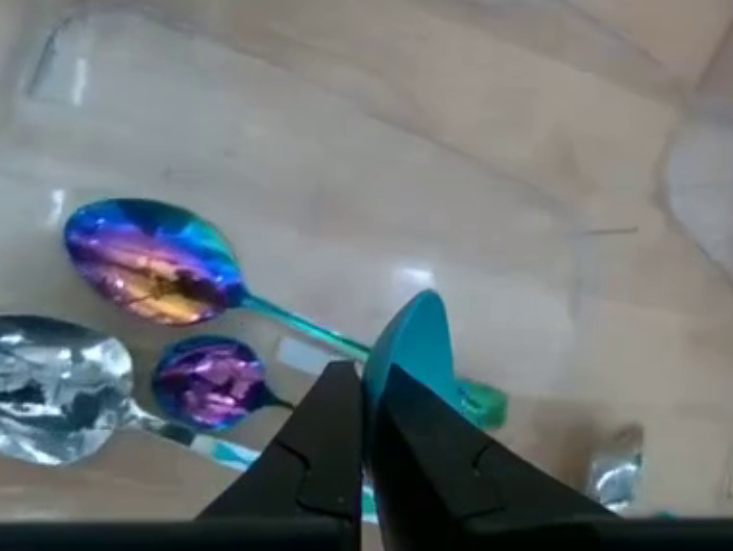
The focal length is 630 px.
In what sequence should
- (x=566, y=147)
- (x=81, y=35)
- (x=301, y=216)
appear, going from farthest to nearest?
(x=566, y=147)
(x=301, y=216)
(x=81, y=35)

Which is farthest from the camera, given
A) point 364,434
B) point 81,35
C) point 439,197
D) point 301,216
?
point 439,197

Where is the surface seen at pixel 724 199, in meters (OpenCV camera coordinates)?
(0.169, -0.036, 0.315)

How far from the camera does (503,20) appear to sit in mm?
256

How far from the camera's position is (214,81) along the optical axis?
0.20 m

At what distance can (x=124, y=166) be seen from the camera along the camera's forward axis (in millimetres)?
189

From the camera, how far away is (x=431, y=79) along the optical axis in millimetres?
241

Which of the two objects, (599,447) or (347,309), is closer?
(347,309)

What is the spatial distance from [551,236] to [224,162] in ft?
0.46

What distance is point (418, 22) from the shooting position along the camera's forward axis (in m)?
0.24

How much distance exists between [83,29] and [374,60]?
10.1cm

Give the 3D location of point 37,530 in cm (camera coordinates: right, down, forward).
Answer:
(-1.9, 1.5, 3.4)

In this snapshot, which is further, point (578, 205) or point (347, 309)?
point (578, 205)

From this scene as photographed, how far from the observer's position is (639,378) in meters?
0.29

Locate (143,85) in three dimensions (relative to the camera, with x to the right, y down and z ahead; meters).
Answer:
(-0.071, -0.060, 0.191)

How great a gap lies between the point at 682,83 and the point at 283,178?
0.20 meters

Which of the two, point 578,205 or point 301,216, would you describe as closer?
point 301,216

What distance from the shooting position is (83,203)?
7.24 inches

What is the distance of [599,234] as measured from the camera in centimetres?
28.0

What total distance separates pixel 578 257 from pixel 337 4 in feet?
0.47

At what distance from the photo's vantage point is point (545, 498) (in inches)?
2.49

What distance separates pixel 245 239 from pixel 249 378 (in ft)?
0.15

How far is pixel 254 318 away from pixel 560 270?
5.31 inches
